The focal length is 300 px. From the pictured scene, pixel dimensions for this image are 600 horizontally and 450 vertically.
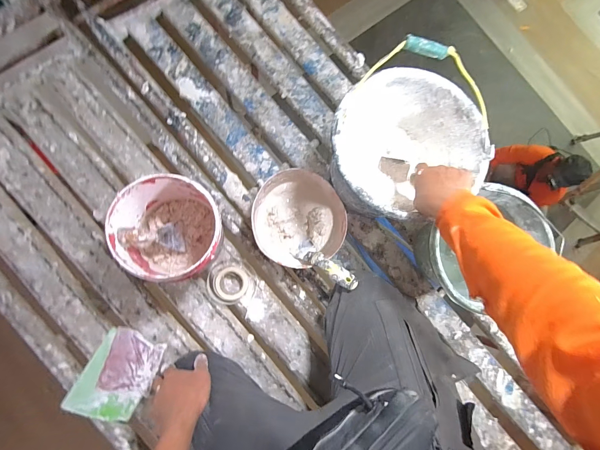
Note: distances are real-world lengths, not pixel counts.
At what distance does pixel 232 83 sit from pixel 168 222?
1.197 ft

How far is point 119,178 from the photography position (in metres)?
0.684

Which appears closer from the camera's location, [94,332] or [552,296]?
[552,296]

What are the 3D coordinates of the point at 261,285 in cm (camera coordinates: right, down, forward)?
(-8.8, 13.8, 69.3)

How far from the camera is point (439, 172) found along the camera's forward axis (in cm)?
47.1

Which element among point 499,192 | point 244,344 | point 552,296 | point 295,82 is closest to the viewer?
point 552,296

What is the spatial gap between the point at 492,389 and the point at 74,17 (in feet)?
4.593

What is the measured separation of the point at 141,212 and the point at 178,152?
0.172 meters

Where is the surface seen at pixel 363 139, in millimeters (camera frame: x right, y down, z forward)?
(145, -195, 691)

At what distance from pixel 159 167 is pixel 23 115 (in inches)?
12.11

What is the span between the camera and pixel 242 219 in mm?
698

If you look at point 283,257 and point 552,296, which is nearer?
point 552,296

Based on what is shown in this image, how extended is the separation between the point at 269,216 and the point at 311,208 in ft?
0.340

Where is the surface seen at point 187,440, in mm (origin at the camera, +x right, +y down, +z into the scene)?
(-153, 293, 409)

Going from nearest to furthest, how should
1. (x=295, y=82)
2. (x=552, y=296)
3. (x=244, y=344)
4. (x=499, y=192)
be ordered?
1. (x=552, y=296)
2. (x=499, y=192)
3. (x=244, y=344)
4. (x=295, y=82)

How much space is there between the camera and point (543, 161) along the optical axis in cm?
201.0

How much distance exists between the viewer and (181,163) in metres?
0.696

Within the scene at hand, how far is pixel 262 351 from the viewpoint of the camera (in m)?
0.674

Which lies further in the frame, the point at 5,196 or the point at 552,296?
the point at 5,196

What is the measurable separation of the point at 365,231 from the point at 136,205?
0.493m

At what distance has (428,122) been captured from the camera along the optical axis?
62.1cm

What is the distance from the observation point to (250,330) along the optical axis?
2.226 feet

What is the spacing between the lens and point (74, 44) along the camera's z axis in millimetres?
694
